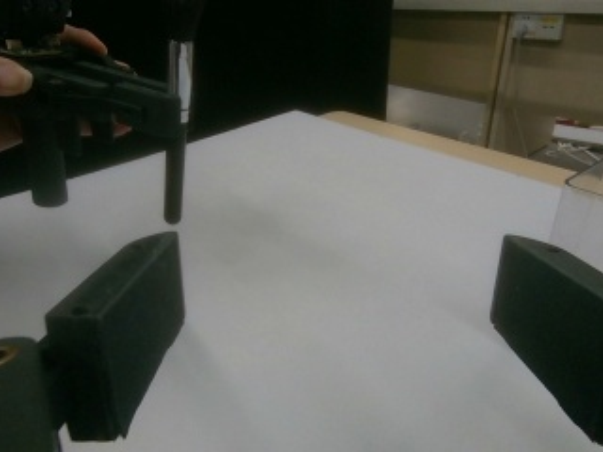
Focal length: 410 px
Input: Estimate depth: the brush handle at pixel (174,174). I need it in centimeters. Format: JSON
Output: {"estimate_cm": 25.6}
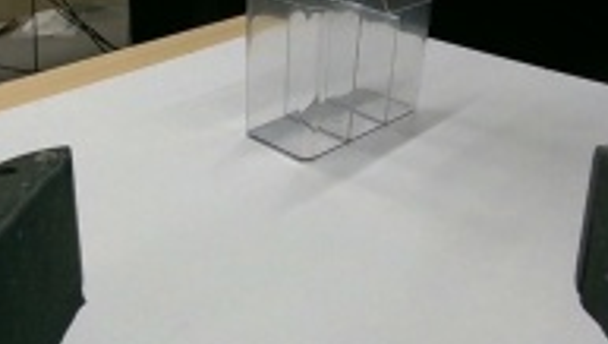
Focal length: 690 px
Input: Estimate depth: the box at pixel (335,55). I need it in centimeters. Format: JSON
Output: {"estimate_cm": 41.9}
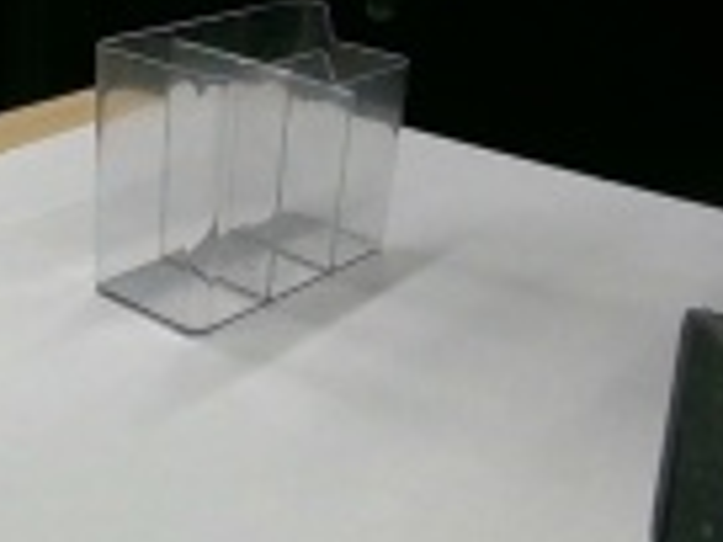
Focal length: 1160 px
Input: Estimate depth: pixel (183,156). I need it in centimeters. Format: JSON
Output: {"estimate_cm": 41.5}
